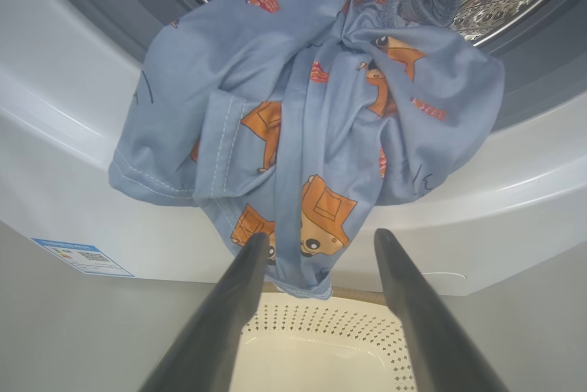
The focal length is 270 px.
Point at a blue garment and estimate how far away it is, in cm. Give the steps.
Location: (301, 101)
Opposite edges: (159, 33), (424, 194)
Apparent span = √((424 - 159)² + (194 - 33)²) = 310 px
True span ≈ 16.8 cm
Distance from the camera = focal length × true span / apparent span = 270 × 16.8 / 310 = 14.6 cm
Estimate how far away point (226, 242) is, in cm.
19.2
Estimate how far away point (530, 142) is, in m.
0.192
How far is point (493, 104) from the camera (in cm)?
15.0
